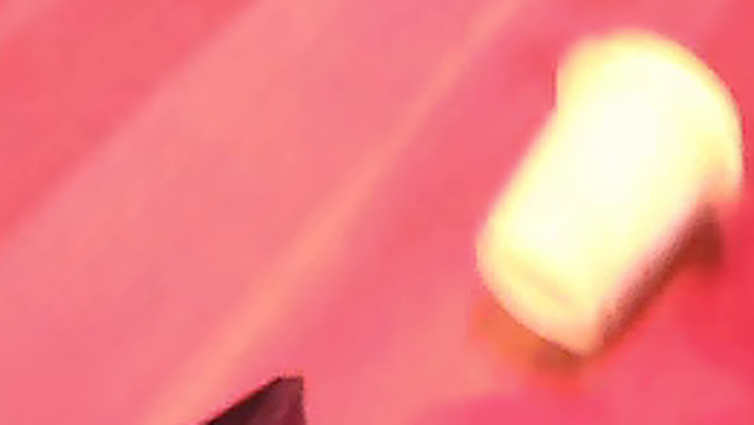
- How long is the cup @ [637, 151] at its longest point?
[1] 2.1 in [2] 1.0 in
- 1
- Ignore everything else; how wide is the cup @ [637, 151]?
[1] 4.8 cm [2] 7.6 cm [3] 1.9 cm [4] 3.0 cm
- 4
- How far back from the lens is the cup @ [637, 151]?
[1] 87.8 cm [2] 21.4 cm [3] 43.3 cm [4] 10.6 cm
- 2
